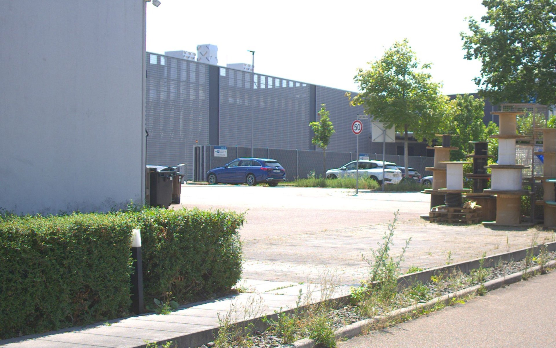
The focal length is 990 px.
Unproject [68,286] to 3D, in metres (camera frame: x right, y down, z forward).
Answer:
(-1.62, 0.90, 7.74)

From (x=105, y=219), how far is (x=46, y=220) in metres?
0.89

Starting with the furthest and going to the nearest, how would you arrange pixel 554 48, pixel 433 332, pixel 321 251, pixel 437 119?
pixel 437 119 > pixel 554 48 > pixel 321 251 > pixel 433 332

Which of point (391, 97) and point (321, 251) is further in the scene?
point (391, 97)

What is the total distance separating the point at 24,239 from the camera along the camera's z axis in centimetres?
730

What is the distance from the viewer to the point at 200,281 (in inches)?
370

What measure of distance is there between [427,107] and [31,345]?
37982mm

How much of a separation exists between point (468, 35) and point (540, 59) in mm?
2960

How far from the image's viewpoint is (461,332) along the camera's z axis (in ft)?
30.4

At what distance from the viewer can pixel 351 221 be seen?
2329 cm

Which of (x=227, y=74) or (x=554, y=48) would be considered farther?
(x=227, y=74)

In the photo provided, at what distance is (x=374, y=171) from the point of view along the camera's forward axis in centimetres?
5846

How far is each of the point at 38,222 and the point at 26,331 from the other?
85cm

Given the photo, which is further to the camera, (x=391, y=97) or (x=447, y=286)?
(x=391, y=97)

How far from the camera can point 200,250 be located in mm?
9272

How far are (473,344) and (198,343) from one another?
2648 mm

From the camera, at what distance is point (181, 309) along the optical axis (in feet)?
29.6

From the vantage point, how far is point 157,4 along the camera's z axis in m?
10.7

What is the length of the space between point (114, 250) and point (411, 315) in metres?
3.23

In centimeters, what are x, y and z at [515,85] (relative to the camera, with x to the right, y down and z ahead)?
(851, -298, 3531)

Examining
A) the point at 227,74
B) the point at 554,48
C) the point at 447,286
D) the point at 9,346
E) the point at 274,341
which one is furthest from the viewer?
the point at 227,74

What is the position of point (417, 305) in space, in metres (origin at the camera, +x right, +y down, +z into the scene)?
(1.43, 1.36, 10.08)

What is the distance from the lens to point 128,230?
27.3 ft
